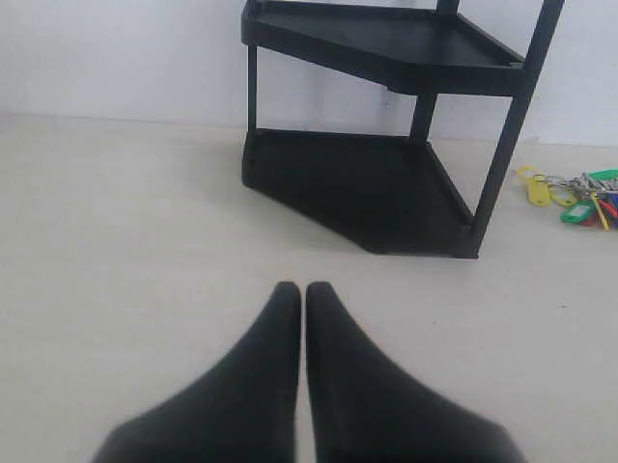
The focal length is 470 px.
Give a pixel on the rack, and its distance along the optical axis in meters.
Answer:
(386, 145), 0.643 meters

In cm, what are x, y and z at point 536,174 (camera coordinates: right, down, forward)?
(28.7, -4.5, 60.1)

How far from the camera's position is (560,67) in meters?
0.64

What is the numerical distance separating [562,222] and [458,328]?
0.23 metres

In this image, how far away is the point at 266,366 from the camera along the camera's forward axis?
0.08m

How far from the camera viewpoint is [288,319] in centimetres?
9.3

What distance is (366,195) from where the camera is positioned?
1.727ft

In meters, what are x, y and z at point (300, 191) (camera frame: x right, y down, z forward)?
(-0.007, -0.021, 0.522)

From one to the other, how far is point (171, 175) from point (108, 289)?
0.20m

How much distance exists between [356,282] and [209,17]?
0.40 m

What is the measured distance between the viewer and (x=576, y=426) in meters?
0.30

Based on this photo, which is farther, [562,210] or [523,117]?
[562,210]

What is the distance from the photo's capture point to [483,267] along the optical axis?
0.45 meters

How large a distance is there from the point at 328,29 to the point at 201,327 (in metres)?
0.29

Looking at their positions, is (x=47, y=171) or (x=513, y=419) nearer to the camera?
(x=513, y=419)

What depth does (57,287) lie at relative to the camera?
0.39 meters

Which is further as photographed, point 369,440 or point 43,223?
point 43,223

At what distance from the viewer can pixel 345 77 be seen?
0.64 metres
